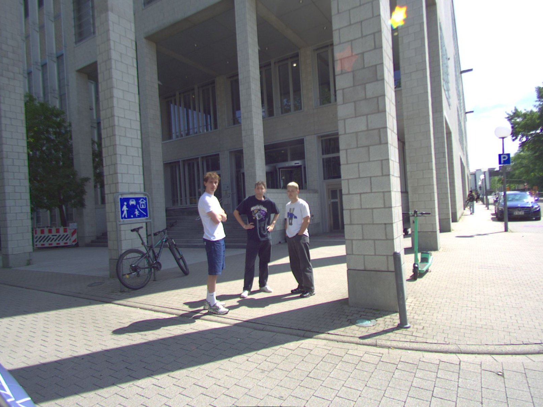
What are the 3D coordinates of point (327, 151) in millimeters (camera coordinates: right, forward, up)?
(2750, 16780, 2526)

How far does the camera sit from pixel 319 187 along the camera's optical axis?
16.4 metres

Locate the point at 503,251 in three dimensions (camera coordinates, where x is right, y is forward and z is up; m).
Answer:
(5.53, 8.18, -1.12)

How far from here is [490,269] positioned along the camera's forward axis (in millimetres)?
6423

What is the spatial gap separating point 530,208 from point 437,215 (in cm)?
1180

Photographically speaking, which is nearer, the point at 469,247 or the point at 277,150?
the point at 469,247

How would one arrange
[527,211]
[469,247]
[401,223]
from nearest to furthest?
[401,223] < [469,247] < [527,211]

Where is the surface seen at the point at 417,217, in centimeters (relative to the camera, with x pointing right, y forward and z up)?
(252, 590, -23)

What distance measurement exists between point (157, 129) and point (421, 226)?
12316 millimetres

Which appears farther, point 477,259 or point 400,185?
point 477,259

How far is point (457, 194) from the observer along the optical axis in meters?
18.4

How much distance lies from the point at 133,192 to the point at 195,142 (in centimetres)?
1350

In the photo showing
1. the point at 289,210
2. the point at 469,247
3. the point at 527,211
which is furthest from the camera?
the point at 527,211

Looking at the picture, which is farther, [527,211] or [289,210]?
[527,211]

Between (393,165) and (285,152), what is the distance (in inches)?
710

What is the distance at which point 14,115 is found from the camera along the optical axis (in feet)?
33.2

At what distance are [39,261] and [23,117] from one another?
474 centimetres

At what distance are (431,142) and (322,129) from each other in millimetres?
7738

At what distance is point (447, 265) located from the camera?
6809 millimetres

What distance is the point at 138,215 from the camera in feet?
21.6

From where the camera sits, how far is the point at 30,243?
10.3m

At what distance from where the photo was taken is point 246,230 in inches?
213

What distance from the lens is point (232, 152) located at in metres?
19.3
